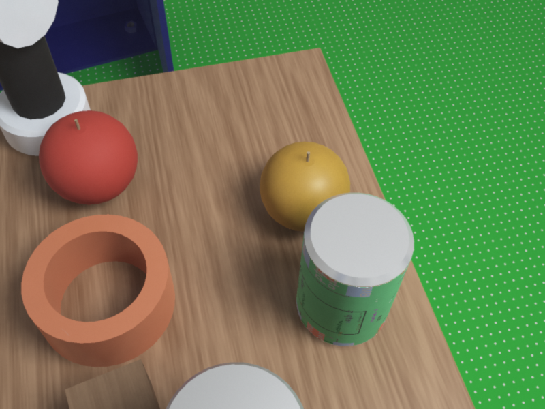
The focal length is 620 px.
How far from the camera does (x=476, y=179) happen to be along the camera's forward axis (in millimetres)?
1574

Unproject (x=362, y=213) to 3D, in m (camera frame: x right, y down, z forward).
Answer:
(0.062, 0.006, 0.423)

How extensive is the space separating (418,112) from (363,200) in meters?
1.340

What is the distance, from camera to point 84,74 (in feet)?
5.769

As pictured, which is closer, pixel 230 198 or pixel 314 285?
pixel 314 285

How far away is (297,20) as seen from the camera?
1909 mm

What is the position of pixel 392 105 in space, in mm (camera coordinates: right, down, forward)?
(331, -272, 1713)

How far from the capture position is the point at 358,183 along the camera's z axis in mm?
575

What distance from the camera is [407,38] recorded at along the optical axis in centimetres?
187.1

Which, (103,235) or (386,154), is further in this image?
(386,154)

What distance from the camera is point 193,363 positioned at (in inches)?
18.68

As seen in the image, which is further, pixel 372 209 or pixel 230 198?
pixel 230 198

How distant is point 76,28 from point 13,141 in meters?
1.407

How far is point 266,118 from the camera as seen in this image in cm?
61.8

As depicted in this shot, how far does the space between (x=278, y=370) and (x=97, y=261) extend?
0.578ft

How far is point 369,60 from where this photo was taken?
1.814 meters

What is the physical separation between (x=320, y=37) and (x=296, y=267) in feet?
4.790

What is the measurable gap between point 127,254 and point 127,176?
0.223 ft

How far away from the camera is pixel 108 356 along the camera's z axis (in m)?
0.458

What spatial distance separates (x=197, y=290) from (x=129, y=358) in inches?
3.02

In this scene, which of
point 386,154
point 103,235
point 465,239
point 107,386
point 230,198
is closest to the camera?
point 107,386

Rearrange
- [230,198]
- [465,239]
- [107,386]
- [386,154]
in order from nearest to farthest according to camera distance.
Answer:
[107,386] < [230,198] < [465,239] < [386,154]

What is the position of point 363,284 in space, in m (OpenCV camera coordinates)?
(0.058, 0.051, 0.396)
